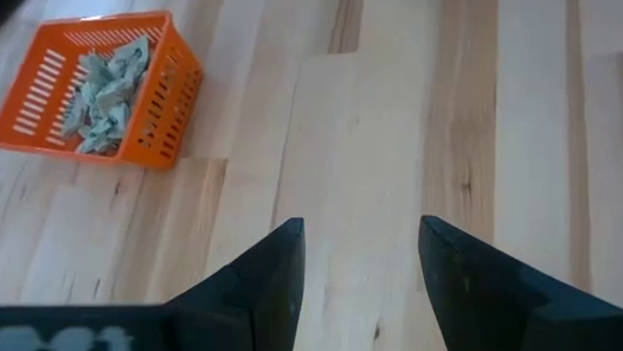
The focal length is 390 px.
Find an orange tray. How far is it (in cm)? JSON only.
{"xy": [26, 127], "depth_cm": 31.4}
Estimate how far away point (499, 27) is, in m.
0.237
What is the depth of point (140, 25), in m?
0.284
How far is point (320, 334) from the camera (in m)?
0.217
